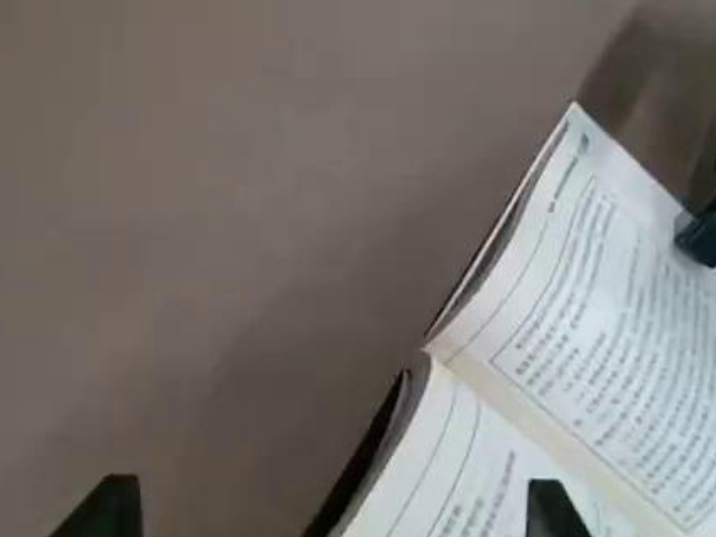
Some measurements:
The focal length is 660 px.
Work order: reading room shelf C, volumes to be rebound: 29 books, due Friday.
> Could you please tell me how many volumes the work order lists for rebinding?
29 books
> Between point column 556, row 92 and the book at pixel column 640, row 385, which is at greater depth? Tell me briefly.
My answer is point column 556, row 92.
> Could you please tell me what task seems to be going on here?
Possibly handling or turning pages
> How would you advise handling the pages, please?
Please grip the pages lightly by their edges so that they don't tear or crease.
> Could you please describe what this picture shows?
An open book with printed pages lies on a plain brownish-grey surface, with dark gripper parts visible at the edges of the view.
